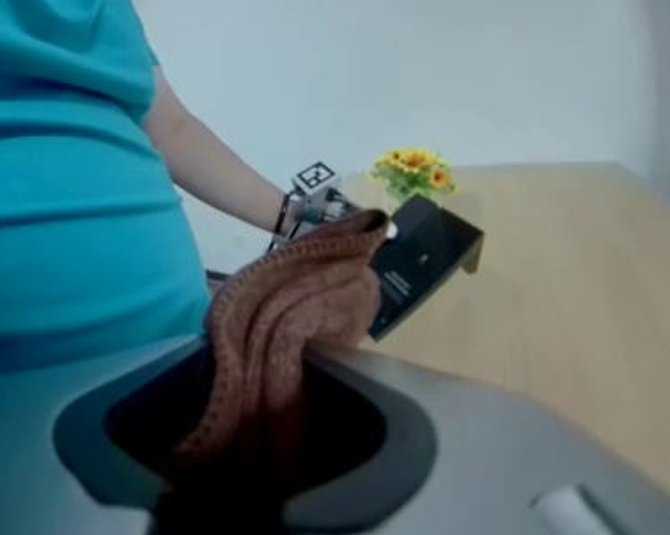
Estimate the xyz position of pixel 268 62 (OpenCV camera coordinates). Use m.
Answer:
(-0.221, -0.829, 0.873)

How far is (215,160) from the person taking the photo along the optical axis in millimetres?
377

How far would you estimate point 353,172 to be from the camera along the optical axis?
3.515 ft

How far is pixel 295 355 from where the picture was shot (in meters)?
0.100

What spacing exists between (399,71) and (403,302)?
2.754ft

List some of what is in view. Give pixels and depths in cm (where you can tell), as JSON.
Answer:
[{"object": "phone", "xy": [429, 259], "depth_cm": 37.3}, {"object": "cloth", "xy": [288, 319]}]

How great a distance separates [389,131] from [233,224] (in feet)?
3.017

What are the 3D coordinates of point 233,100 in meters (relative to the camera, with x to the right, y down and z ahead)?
(-0.430, -0.768, 1.008)

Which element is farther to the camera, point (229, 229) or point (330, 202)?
point (229, 229)

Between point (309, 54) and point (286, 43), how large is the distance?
10.9 cm

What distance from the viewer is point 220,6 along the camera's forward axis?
735 mm

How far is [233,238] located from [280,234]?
1.087 meters

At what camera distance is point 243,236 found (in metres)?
1.412

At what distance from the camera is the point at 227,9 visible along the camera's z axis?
743mm

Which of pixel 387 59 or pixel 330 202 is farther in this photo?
pixel 387 59

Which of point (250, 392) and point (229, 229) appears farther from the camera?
point (229, 229)

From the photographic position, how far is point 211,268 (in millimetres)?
1653

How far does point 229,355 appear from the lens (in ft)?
0.296
